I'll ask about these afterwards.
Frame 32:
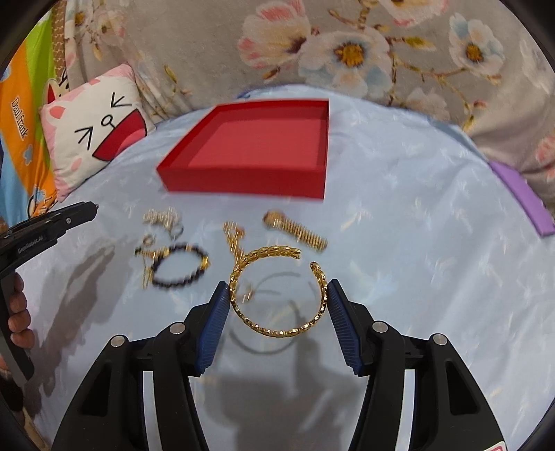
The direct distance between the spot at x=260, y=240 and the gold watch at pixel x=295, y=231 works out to 3.9 centimetres.
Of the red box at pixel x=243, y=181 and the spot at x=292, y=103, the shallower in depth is the red box at pixel x=243, y=181.
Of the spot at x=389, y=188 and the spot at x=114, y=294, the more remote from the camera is the spot at x=389, y=188.
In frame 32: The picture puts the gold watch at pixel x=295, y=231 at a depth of 23.1 centimetres.
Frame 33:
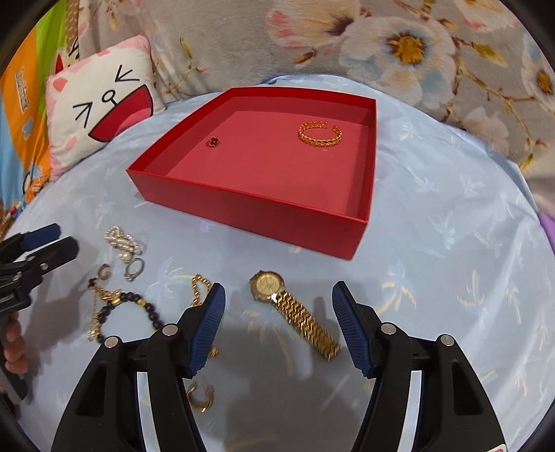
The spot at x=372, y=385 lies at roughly 10.1 centimetres from the camera.
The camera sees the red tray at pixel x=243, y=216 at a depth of 16.8 centimetres.
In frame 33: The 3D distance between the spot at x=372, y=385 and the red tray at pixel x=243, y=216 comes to 15.5 centimetres.
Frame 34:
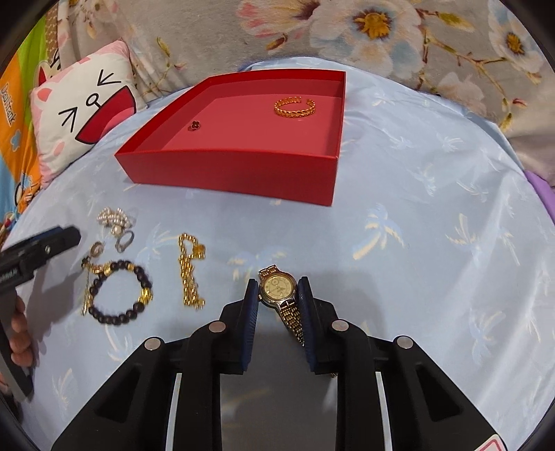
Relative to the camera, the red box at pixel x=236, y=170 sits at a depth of 16.3 centimetres.
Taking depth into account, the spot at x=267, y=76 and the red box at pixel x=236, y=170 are 24.5 centimetres apart.
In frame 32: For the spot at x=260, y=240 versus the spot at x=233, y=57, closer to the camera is the spot at x=260, y=240.
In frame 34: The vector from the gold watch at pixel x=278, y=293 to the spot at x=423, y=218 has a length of 13.8 centimetres.
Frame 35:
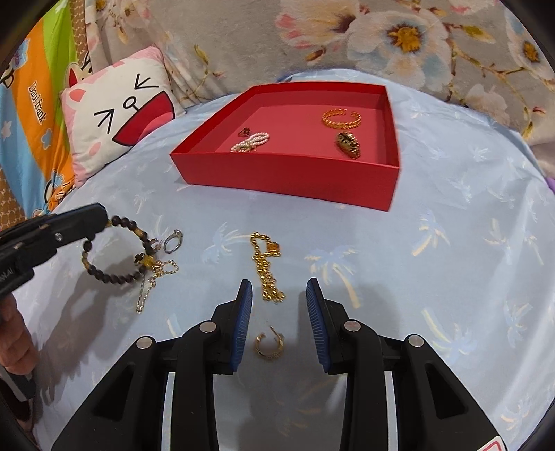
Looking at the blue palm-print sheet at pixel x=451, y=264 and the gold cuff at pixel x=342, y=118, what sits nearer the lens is the blue palm-print sheet.
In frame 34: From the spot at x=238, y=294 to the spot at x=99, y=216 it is 19.2 centimetres.
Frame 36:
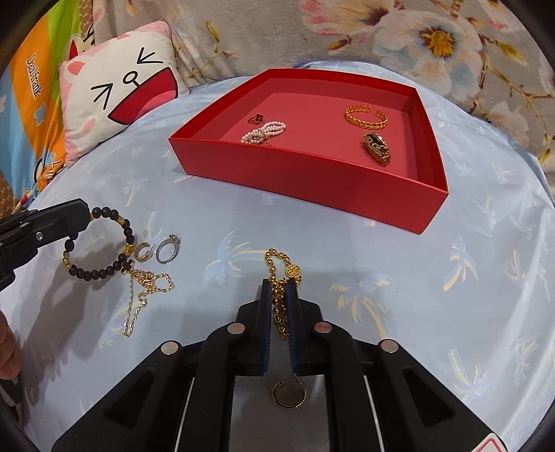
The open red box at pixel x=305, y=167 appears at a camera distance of 14.5 centimetres.
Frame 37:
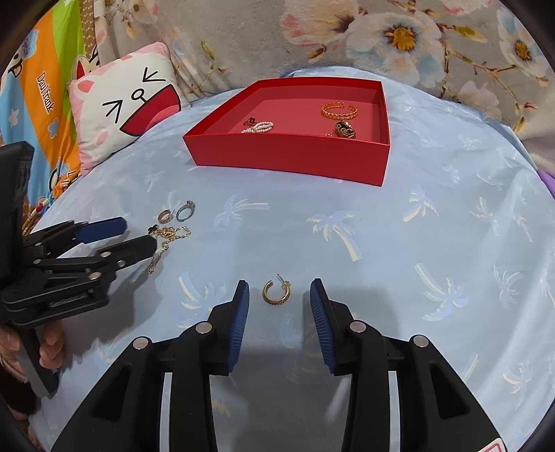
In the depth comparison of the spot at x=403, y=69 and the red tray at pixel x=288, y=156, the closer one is the red tray at pixel x=288, y=156.
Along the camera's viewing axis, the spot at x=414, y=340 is 6.6 centimetres out.
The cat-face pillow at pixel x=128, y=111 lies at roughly 39.1 centimetres from the camera.
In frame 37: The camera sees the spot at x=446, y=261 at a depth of 13.0 centimetres.
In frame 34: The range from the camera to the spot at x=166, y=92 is 45.8 centimetres.
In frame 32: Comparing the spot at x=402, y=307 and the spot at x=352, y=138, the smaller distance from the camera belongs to the spot at x=402, y=307.
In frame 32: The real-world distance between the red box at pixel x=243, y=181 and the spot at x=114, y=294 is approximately 21.3 centimetres.
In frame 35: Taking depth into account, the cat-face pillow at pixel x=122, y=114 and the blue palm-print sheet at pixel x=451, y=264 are 67.1 centimetres apart.
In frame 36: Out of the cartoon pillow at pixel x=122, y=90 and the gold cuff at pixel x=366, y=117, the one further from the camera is the cartoon pillow.
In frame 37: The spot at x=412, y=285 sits 12.5 centimetres from the camera.
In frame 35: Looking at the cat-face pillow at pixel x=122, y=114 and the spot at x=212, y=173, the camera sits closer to the spot at x=212, y=173.
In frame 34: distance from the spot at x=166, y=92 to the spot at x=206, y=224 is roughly 55.6 centimetres
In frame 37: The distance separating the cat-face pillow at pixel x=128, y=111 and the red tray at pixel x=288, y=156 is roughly 50.1 centimetres.
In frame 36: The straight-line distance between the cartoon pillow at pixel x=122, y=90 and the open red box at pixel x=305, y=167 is 50.1 centimetres.
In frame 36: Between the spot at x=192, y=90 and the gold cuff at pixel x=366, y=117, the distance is 47.1 centimetres.
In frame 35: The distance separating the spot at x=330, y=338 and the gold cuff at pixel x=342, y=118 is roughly 31.6 centimetres.
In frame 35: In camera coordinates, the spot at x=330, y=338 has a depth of 7.4 centimetres.
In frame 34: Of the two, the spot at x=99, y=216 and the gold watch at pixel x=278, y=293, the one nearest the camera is the gold watch at pixel x=278, y=293.
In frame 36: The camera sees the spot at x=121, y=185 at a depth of 22.1 centimetres.
